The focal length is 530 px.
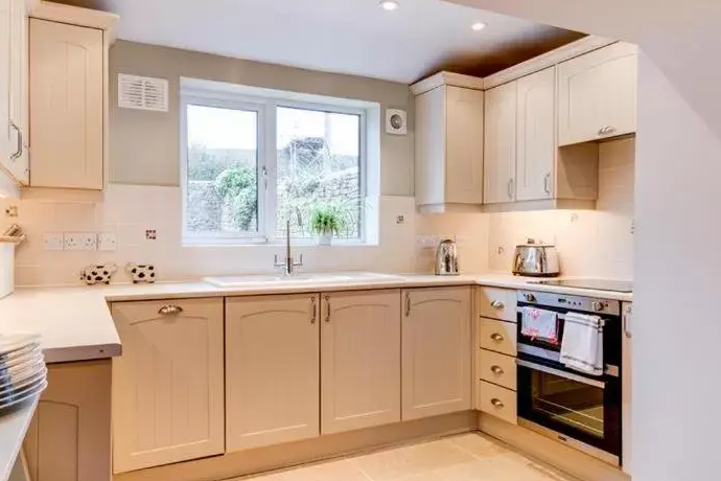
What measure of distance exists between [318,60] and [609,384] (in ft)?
7.84

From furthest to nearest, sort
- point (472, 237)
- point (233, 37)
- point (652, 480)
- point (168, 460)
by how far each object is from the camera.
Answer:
point (472, 237) > point (233, 37) > point (168, 460) > point (652, 480)

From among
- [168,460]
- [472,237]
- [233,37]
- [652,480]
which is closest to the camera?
[652,480]

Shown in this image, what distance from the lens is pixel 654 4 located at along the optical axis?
1656 mm

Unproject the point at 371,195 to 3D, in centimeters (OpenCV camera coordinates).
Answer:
(7, -32, 370)

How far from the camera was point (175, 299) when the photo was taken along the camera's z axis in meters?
2.41

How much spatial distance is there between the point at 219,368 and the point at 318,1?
71.1 inches

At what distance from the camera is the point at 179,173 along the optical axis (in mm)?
3009

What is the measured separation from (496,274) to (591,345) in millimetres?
1223

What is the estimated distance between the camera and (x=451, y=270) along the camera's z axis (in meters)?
3.65

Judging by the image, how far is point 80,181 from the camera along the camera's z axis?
241 cm

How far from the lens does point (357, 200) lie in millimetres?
3718

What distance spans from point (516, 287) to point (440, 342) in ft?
1.82

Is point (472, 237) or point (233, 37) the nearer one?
point (233, 37)

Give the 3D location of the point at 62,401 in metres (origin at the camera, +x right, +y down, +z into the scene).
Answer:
(-0.70, 0.38, 1.20)

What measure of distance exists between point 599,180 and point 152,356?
2629 mm

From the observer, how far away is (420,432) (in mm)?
3116

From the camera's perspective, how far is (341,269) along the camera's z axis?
3507mm

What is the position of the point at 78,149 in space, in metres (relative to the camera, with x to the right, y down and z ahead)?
(-1.31, -0.42, 2.40)

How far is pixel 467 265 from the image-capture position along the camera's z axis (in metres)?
3.86

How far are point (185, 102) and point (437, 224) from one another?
188 cm

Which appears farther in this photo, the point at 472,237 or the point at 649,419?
the point at 472,237
